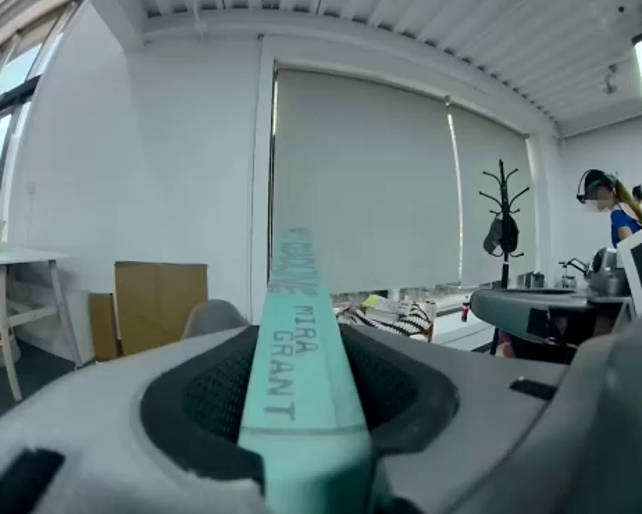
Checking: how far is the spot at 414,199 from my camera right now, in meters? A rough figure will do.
approx. 1.63 meters
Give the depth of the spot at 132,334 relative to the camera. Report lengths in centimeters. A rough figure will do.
approx. 102 centimeters
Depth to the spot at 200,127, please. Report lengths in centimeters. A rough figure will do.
approx. 101 centimeters
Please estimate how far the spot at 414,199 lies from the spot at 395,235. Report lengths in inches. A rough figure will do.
approx. 14 inches
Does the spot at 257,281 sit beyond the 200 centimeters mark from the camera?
nope
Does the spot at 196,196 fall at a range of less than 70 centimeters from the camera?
nope
